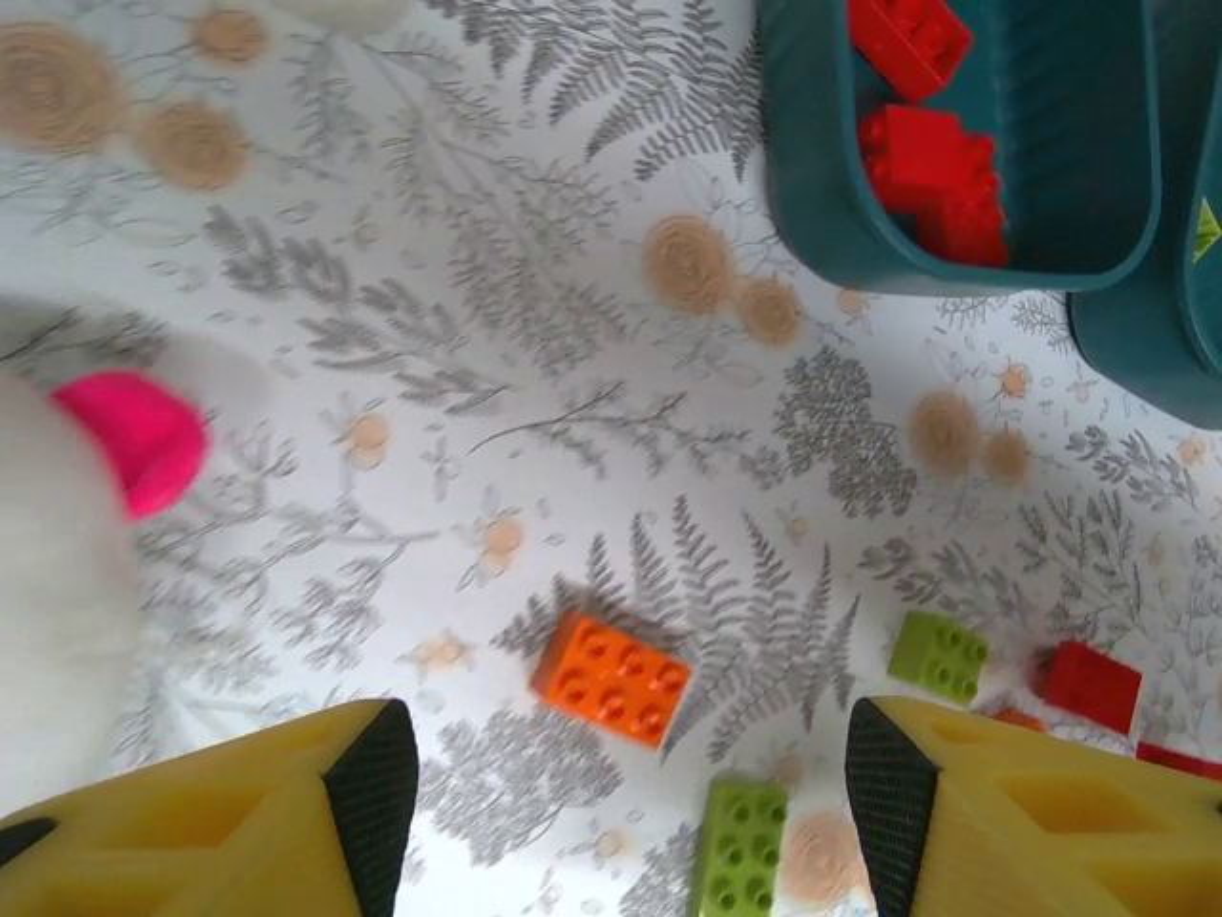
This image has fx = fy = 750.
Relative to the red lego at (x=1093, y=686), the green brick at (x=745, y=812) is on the left in the image.
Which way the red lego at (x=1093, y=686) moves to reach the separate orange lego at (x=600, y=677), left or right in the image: left.
